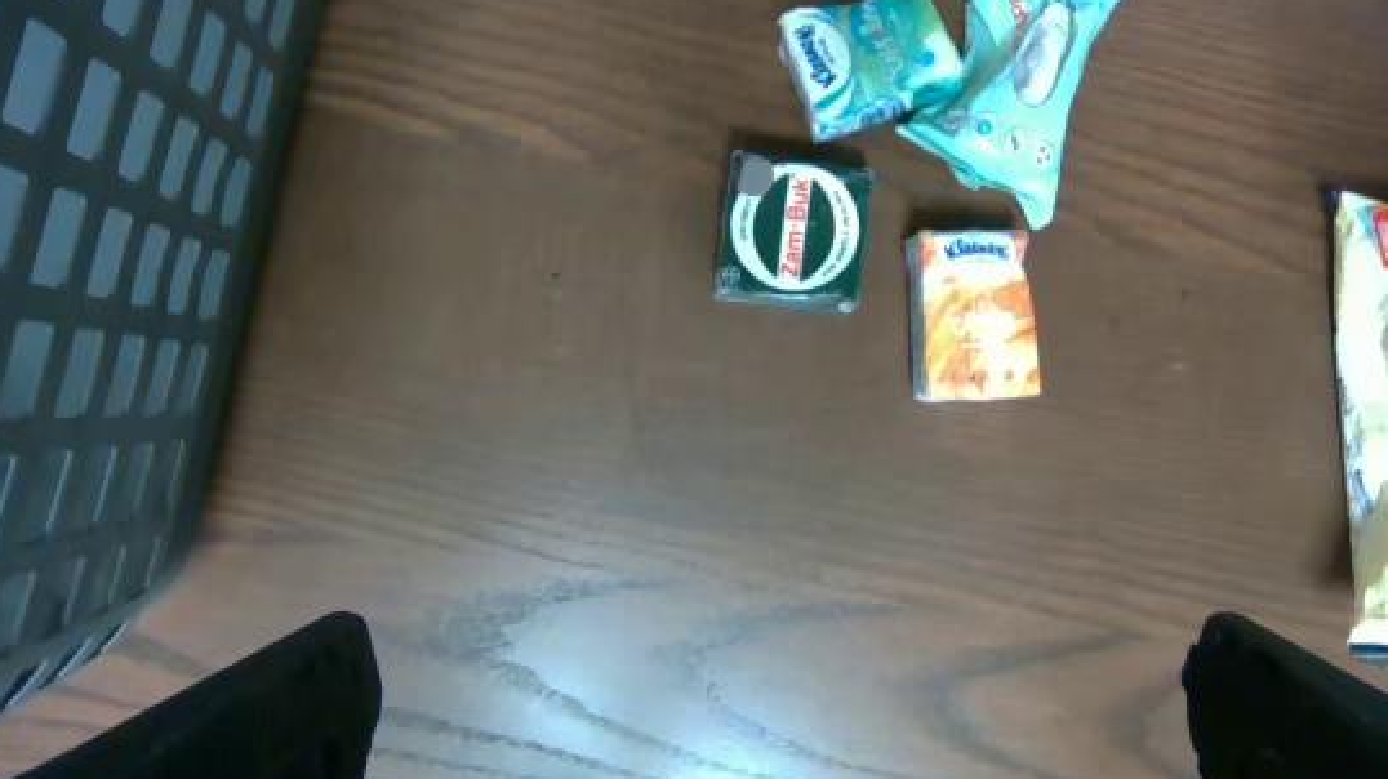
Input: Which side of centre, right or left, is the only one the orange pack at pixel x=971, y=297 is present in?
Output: Right.
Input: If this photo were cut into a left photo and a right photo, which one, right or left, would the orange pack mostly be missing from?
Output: Left.
